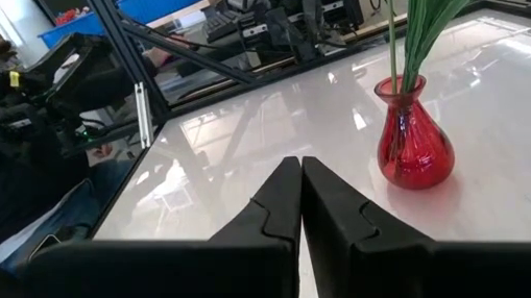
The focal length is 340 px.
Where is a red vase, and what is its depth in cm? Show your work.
Location: (413, 146)
Edges: (382, 134), (442, 131)
Apparent size = sqrt((442 - 382)^2 + (134 - 131)^2) = 60 px
True size: about 5.3 cm
Depth = focal length * true size / apparent size = 340 * 5.3 / 60 = 30.0 cm
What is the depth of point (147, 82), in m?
0.745
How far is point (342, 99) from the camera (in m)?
0.551
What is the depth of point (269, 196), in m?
0.075
